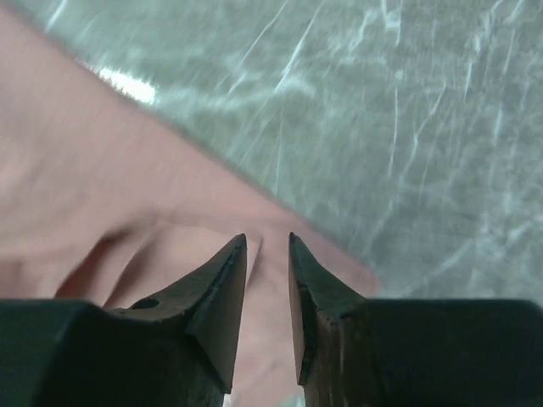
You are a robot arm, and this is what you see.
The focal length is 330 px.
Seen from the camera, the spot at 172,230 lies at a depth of 20 cm.
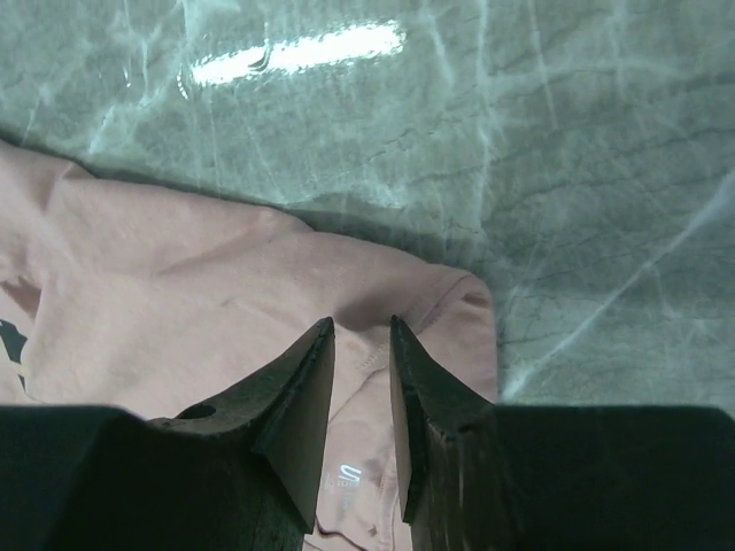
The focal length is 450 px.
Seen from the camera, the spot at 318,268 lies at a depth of 17 cm.
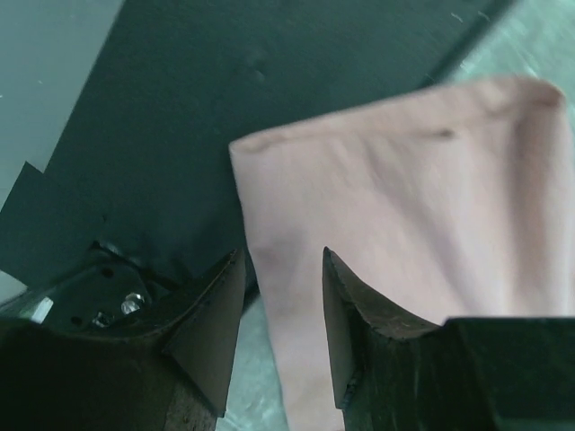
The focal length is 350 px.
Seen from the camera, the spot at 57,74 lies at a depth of 15 cm.
